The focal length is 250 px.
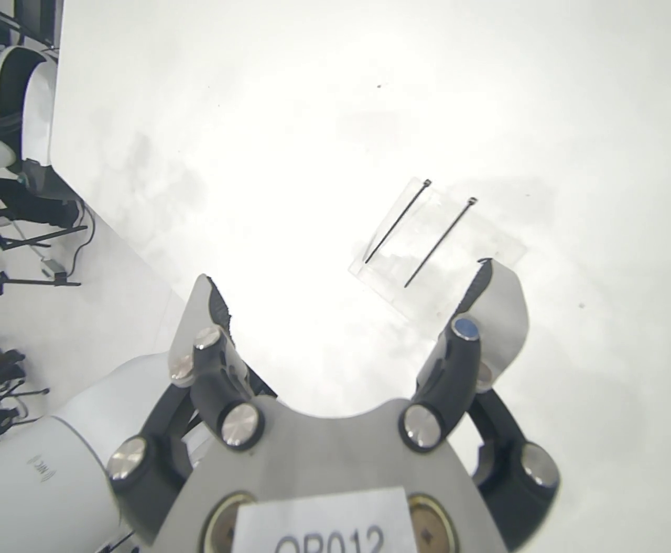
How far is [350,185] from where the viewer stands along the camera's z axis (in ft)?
0.776

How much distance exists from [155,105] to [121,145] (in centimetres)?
10.5

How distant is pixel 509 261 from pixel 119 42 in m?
0.580

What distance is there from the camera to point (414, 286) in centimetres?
22.6

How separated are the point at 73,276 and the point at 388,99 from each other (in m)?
3.013

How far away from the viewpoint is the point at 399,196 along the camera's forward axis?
0.220 m

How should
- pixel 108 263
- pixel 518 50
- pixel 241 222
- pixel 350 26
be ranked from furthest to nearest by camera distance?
pixel 108 263
pixel 241 222
pixel 350 26
pixel 518 50

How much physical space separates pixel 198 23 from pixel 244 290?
32.8 cm

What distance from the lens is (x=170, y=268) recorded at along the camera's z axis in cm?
36.3

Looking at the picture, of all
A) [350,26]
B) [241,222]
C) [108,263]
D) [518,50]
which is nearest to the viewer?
[518,50]

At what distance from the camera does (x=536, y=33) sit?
0.540ft

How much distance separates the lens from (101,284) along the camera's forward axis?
1899mm

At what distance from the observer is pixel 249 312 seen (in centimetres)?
31.1

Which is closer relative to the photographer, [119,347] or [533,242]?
[533,242]

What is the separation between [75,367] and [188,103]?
3.381 m

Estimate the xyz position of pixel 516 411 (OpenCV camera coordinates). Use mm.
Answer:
(156, 129, 207)

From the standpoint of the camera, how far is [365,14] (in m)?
0.207

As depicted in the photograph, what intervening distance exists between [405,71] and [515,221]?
0.156 metres

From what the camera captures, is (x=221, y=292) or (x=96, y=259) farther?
(x=96, y=259)

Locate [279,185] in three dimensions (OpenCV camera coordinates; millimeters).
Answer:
(-66, -90, 269)

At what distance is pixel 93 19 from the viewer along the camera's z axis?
35.4 centimetres

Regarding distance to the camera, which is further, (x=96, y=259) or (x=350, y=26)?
(x=96, y=259)

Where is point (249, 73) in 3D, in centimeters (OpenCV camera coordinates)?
(-9.9, -21.5, 26.3)
